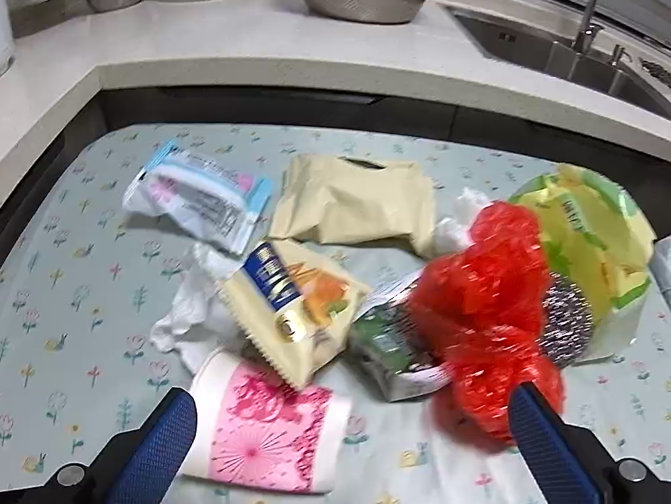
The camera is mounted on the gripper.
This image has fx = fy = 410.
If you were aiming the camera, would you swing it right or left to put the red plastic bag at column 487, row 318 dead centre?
right
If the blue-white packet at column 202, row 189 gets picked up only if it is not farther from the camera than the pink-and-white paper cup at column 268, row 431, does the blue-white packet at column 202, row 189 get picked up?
no
